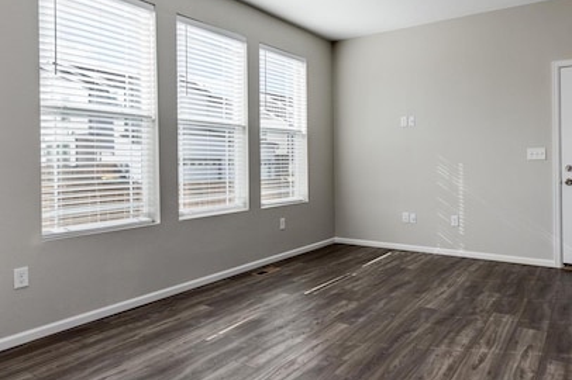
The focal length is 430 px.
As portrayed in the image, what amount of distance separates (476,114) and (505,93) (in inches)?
14.2

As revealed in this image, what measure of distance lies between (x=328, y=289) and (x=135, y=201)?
5.89 ft

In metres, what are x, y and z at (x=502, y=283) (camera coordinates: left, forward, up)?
(-1.99, 3.90, -0.85)

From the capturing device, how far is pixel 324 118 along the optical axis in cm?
573

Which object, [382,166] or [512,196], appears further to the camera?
[382,166]

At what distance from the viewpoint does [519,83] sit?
4469mm

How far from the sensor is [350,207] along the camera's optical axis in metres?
5.82

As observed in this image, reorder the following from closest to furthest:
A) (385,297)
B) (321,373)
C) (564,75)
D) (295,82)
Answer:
(321,373), (385,297), (564,75), (295,82)

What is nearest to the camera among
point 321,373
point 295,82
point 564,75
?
point 321,373

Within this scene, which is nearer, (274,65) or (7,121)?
(7,121)

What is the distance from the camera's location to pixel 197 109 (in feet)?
12.8

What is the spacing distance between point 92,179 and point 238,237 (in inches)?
64.0

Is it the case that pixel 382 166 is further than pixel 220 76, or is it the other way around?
pixel 382 166

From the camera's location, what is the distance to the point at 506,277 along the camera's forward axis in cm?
408

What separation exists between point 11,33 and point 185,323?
2.18m

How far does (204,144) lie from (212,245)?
0.95 m

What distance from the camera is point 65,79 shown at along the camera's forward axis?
2.96 metres

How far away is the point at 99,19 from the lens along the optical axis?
3.16m

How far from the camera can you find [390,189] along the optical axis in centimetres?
544

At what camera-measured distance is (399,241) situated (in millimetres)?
5404

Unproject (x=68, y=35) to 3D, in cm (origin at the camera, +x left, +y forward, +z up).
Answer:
(149, 297, 106)

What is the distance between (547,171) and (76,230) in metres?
4.40

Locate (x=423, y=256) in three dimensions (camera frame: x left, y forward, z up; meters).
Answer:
(-1.61, 5.01, -0.78)
